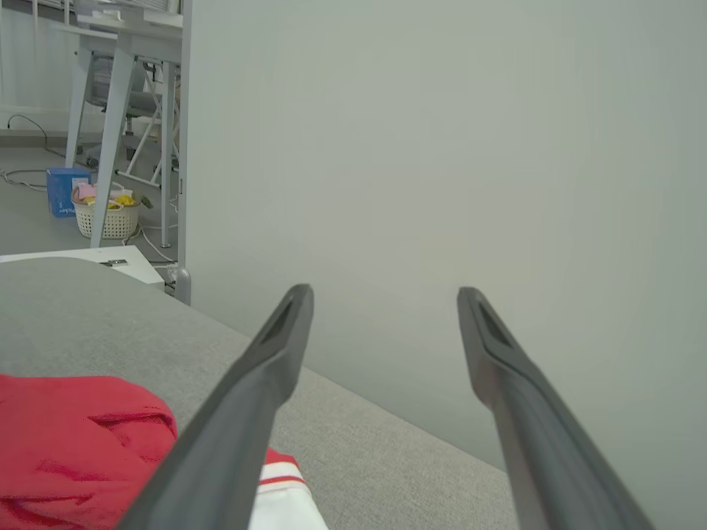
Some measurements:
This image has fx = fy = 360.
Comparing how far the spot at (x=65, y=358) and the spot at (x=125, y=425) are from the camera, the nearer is the spot at (x=125, y=425).
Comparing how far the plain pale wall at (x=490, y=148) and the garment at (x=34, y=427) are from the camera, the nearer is the garment.
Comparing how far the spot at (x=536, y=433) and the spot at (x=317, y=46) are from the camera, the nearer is the spot at (x=536, y=433).
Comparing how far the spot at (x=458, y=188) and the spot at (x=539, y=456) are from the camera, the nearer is the spot at (x=539, y=456).
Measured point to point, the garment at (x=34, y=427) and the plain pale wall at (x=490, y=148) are 0.524 m apart.
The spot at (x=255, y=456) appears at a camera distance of 0.070 m.
